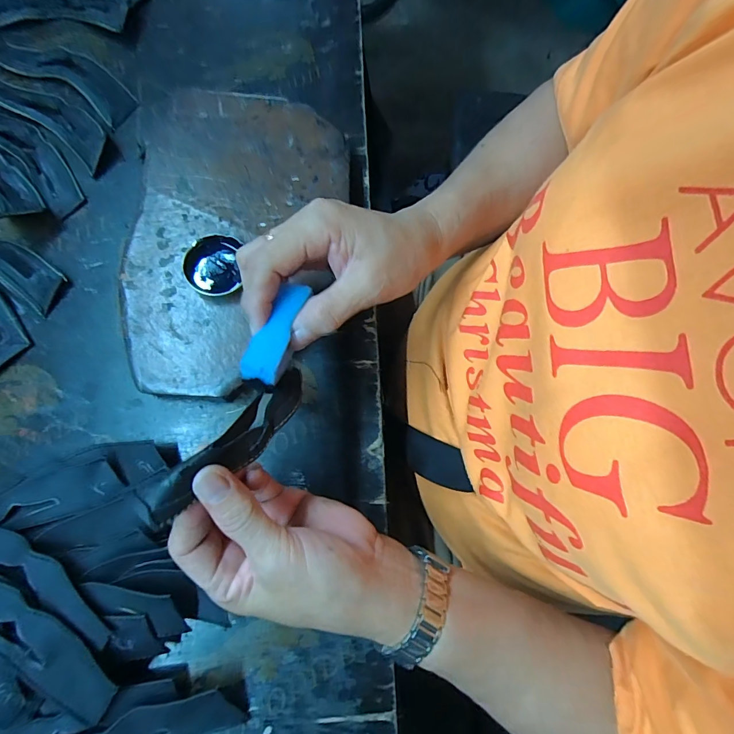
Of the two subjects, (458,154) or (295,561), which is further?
(458,154)

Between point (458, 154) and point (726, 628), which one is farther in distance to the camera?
point (458, 154)

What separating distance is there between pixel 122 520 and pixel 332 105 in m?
0.389

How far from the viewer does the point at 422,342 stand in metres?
0.338

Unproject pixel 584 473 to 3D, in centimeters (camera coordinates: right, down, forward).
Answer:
(9.6, 4.7, 17.3)

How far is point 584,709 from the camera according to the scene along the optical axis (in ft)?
0.719

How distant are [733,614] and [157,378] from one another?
0.326 meters

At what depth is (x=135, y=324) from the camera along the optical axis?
296mm

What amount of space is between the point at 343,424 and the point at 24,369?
25.1 cm

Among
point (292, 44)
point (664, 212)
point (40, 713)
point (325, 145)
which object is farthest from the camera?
point (292, 44)

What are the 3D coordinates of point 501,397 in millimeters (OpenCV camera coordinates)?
(82, 19, 239)

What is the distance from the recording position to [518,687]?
22.0cm

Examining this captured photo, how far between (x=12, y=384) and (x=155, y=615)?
0.208 m

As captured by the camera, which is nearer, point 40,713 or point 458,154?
point 40,713

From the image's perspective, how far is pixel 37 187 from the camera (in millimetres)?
341

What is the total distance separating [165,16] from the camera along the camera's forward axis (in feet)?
1.279

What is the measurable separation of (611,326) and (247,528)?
0.192m

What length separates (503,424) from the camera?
23.9 cm

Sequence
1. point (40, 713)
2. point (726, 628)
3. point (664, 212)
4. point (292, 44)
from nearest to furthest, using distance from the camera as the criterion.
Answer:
1. point (726, 628)
2. point (664, 212)
3. point (40, 713)
4. point (292, 44)

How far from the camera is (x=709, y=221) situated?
149 millimetres

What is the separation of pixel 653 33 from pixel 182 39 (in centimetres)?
40.5

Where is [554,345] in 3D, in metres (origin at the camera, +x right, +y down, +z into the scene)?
(0.092, -0.011, 0.194)

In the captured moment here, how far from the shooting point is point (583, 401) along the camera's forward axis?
0.178m
